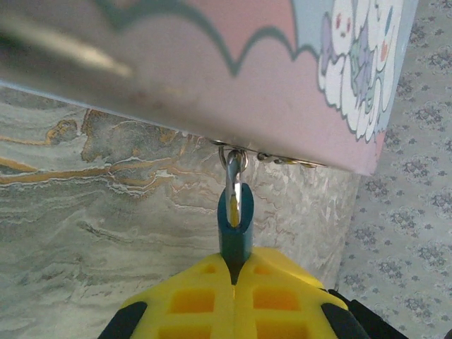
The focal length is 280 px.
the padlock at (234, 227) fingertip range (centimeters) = 2
